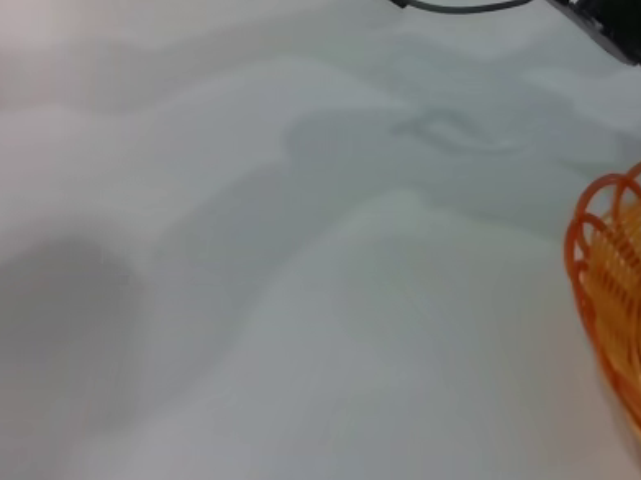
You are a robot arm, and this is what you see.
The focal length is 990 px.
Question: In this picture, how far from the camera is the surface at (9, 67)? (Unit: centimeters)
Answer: Approximately 64.0 centimeters.

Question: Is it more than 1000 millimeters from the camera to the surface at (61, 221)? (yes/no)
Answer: No.

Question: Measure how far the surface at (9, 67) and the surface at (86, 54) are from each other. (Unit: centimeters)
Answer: Approximately 4.8 centimeters.

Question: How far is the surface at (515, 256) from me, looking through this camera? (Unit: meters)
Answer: Approximately 0.416 meters.

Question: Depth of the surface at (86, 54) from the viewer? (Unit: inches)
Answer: Approximately 25.4 inches.

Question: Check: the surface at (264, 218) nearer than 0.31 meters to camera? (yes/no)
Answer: No.

